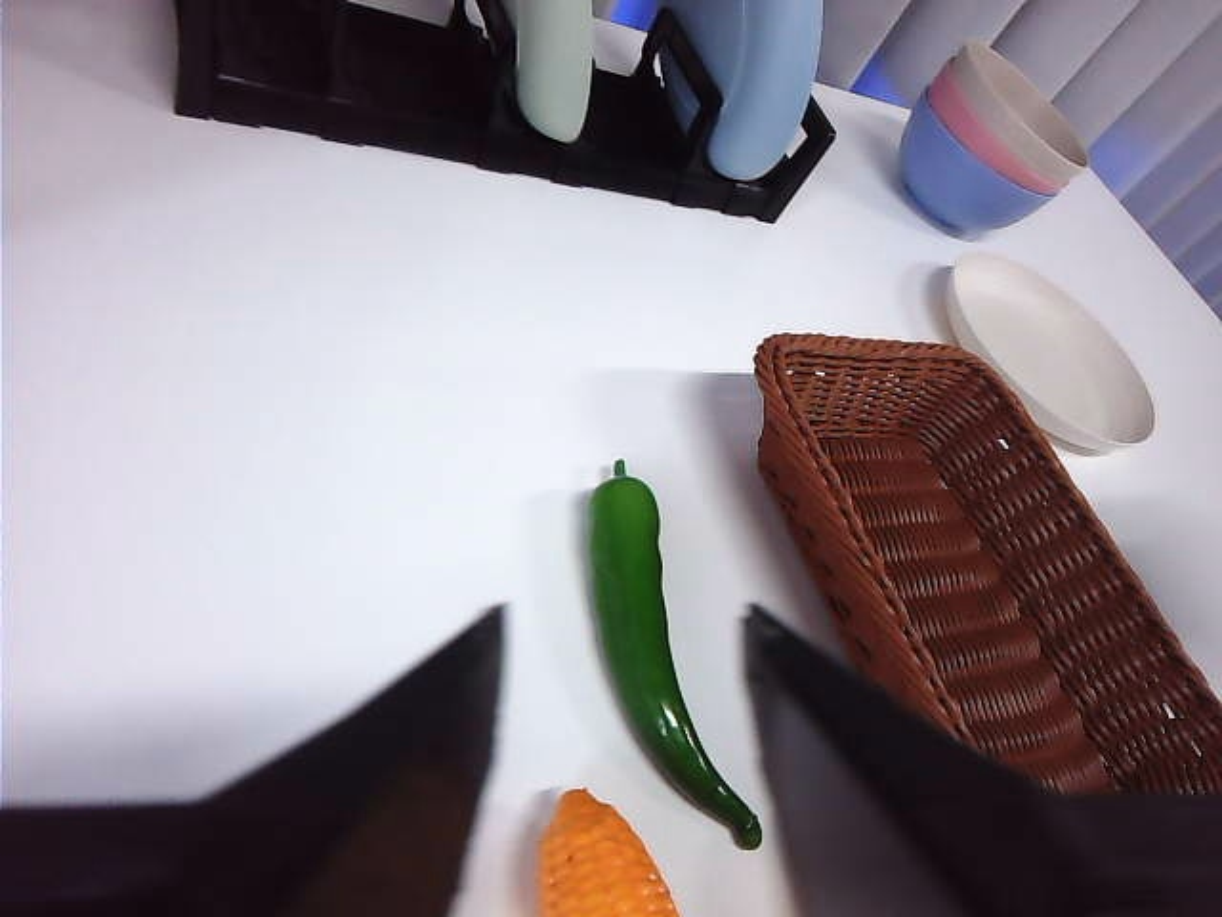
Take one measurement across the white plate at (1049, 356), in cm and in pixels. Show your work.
Real size: about 19.7 cm
Opposite edges: (958, 260), (1135, 442)
Size in the image = sqrt((1135 - 958)^2 + (442 - 260)^2) = 254 px
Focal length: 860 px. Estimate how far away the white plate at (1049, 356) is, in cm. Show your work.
Distance = focal length * real size / size in the image = 860 * 19.7 / 254 = 66.7 cm
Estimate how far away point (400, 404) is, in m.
0.392
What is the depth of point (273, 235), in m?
0.417
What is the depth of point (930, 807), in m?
0.075
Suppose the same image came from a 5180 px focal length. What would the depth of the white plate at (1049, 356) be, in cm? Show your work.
Distance = focal length * real size / size in the image = 5180 * 19.7 / 254 = 401.8 cm
